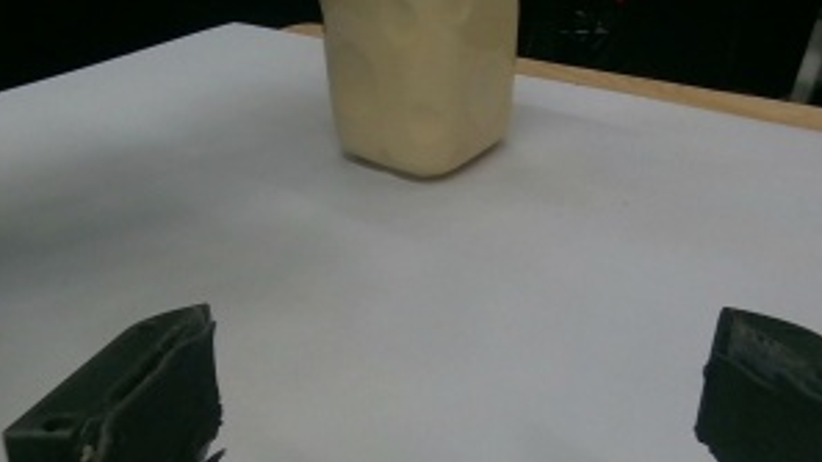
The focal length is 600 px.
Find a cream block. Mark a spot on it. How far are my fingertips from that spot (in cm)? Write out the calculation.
Where the fingertips would meet: pixel (445, 341), depth ≈ 11.2 cm
Cream block: pixel (422, 65), depth ≈ 28.1 cm
Ahead = object depth - fingertip depth = 28.1 - 11.2 = 16.9 cm
Right of the fingertips ≈ 0.3 cm
Down from the fingertips ≈ -11.9 cm
Straight-line distance = sqrt(ahead^2 + right^2 + down^2) = sqrt(16.9^2 + 0.3^2 + (-11.9)^2) = 20.7 cm
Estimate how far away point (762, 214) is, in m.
0.279
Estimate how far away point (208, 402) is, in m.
0.089
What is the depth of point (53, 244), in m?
0.298
